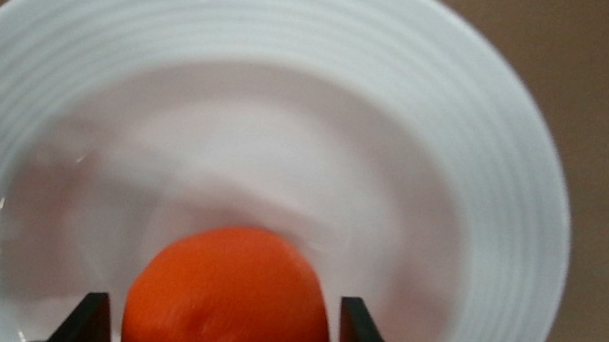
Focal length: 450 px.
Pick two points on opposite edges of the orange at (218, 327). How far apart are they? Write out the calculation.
True span ~ 5.9 cm
Edge pixels: (123, 327), (327, 327)
Apparent span = 327 - 123 = 204 px
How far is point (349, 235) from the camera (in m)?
0.17
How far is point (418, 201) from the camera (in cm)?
15.4
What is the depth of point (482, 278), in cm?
15.6
